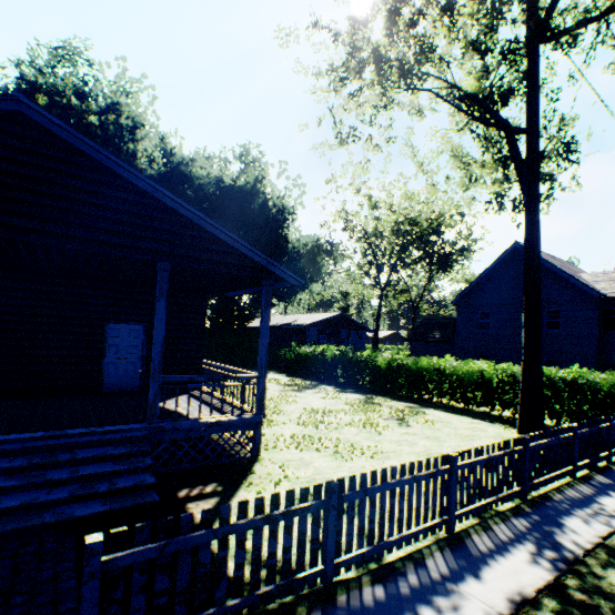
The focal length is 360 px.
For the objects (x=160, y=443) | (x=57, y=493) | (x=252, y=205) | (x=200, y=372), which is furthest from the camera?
(x=252, y=205)

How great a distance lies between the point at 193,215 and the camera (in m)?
7.58

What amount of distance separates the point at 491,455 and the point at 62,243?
28.9 ft

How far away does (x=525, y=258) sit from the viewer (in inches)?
504

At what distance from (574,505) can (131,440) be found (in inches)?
350

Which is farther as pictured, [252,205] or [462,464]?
[252,205]

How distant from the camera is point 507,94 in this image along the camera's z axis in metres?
16.4

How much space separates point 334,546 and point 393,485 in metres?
1.18

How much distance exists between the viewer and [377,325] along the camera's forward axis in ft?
170

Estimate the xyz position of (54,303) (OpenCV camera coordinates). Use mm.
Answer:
(-7480, -73, 10720)

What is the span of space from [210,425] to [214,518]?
264 cm

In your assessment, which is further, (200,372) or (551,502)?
(200,372)

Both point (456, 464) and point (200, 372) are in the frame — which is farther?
point (200, 372)

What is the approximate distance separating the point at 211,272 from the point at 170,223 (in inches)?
54.7

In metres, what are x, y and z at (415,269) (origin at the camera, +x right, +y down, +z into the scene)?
(16.51, -5.64, 54.12)

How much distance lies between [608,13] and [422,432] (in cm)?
1409

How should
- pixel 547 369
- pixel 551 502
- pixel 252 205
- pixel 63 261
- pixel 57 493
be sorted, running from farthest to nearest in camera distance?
pixel 252 205 → pixel 547 369 → pixel 63 261 → pixel 551 502 → pixel 57 493

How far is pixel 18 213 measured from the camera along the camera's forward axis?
641 cm

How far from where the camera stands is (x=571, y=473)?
27.2ft

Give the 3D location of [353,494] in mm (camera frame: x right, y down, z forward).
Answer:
(596, 2429, 4454)

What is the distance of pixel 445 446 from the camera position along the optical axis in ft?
34.3

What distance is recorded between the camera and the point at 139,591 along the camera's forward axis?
10.1 ft

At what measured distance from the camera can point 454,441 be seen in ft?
36.5
